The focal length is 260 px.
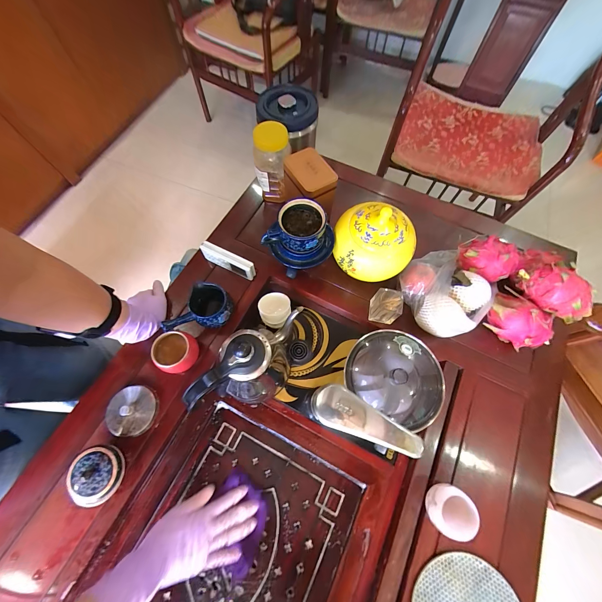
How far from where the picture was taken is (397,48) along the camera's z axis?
1480mm

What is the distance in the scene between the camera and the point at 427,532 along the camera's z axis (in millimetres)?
407

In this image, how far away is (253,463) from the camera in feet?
1.527

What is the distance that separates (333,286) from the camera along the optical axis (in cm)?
57.2

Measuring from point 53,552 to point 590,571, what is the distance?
81.59 inches

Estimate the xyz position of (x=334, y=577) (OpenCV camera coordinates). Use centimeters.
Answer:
(5.3, 44.1, 41.1)

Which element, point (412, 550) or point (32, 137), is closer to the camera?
point (412, 550)

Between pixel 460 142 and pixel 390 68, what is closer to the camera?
pixel 460 142

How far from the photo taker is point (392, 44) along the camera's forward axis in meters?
1.448

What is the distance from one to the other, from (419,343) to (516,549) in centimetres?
34.5

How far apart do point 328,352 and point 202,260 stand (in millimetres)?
343

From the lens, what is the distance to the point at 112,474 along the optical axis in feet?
1.295

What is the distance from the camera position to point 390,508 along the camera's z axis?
43.8 cm

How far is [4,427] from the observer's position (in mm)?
405

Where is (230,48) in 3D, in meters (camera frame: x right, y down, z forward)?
(-0.317, -1.135, 1.159)

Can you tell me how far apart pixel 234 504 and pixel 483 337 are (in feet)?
1.825

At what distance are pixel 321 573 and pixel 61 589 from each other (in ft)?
1.235

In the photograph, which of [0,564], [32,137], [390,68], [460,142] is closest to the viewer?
[0,564]

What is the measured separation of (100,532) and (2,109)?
1650 millimetres

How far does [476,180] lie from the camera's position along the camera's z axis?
0.982 metres

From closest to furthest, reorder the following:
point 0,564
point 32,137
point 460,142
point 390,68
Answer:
point 0,564
point 460,142
point 32,137
point 390,68

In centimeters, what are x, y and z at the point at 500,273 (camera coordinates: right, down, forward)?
(39.3, -5.4, 50.8)

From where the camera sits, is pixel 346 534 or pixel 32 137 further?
pixel 32 137
